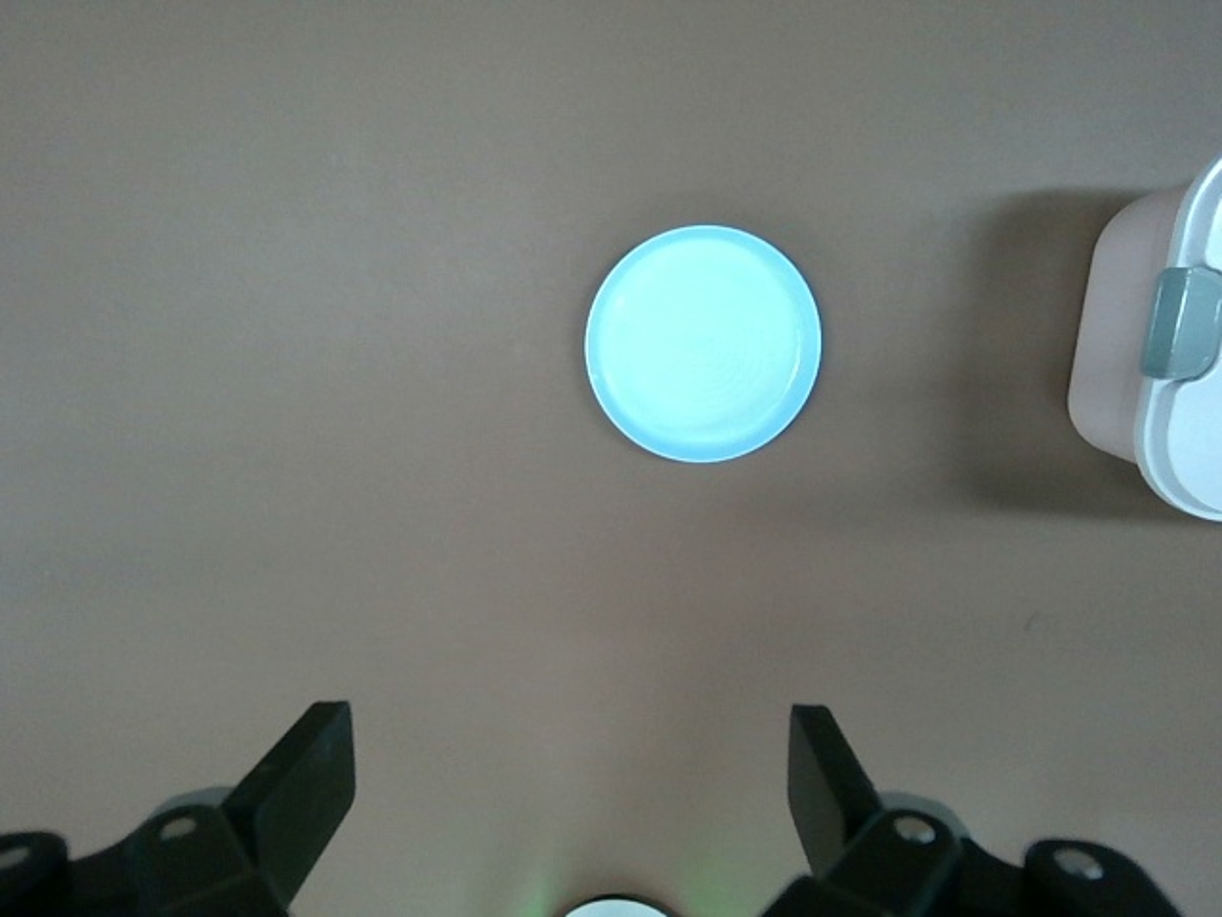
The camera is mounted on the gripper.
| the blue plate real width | 18 centimetres |
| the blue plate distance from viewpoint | 59 centimetres |
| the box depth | 44 centimetres |
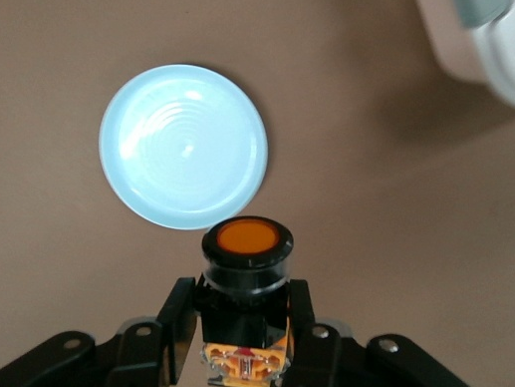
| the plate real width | 19 centimetres |
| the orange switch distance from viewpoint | 13 centimetres |
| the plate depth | 44 centimetres |
